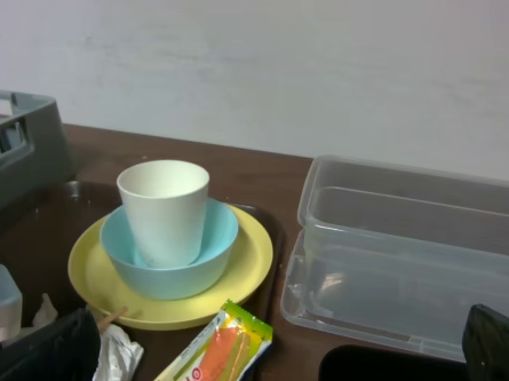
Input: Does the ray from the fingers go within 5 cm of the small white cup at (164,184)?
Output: no
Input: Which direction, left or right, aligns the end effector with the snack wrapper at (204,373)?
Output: I'd say left.
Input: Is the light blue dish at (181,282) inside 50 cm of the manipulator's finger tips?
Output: yes
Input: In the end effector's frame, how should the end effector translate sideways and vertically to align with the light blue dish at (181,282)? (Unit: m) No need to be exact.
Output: It's 0.08 m left and 0.11 m down in the gripper's frame.
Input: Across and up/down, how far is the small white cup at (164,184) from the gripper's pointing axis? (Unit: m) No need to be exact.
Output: Aligning the claw with the small white cup at (164,184) in gripper coordinates takes 0.10 m left and 0.06 m down.
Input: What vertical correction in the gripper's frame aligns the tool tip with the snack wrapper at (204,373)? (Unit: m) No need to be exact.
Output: The gripper's vertical error to the snack wrapper at (204,373), expressed in its own frame, is 0.13 m down.
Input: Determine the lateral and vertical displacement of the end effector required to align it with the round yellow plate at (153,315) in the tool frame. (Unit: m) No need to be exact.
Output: Shift 0.10 m left and 0.13 m down.
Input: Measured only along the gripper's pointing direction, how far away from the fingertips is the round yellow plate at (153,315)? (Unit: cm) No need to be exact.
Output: Roughly 16 cm.
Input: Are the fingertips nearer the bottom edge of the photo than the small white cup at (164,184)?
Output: Yes.
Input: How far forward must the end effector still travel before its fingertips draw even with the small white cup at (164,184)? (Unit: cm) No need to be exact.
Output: It's 25 cm.
